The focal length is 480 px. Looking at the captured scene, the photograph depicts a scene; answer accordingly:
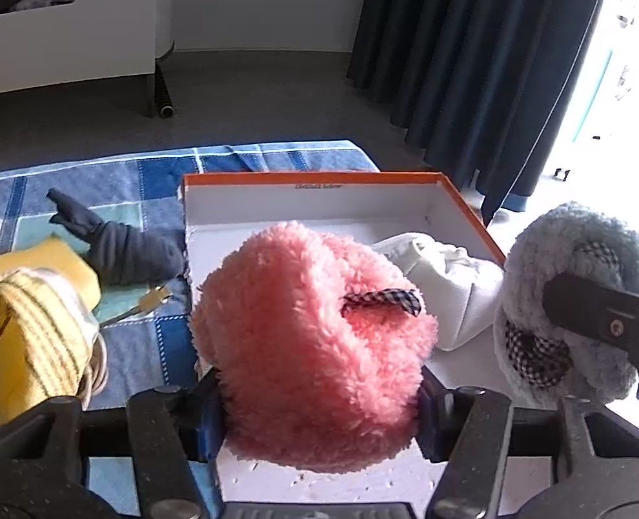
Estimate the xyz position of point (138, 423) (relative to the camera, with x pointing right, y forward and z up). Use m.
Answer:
(-0.034, 0.083, -0.031)

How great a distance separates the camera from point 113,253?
0.310 metres

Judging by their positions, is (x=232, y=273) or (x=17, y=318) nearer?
(x=232, y=273)

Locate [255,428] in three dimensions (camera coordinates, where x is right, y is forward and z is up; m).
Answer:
(-0.015, 0.109, -0.040)

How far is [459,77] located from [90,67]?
2.997 feet

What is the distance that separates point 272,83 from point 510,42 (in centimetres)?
84.2

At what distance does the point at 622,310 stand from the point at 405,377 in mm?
75

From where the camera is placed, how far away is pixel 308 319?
0.348 feet

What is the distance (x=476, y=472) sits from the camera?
68mm

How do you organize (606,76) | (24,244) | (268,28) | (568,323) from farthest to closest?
(268,28) → (606,76) → (24,244) → (568,323)

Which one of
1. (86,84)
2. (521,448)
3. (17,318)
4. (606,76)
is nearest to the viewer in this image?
(521,448)

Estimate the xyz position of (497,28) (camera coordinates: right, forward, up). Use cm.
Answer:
(41.7, 98.2, 54.2)

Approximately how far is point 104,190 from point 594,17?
37.43 inches

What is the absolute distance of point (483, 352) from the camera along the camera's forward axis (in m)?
0.324

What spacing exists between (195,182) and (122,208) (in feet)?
0.270

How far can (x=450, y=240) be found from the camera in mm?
408

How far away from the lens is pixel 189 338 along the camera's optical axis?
0.305 meters

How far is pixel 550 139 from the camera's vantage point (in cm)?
102.0

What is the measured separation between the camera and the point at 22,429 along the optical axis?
0.077m

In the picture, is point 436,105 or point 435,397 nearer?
point 435,397

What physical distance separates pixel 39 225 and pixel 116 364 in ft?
0.545

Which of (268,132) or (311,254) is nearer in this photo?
(311,254)

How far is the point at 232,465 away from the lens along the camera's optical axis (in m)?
0.243
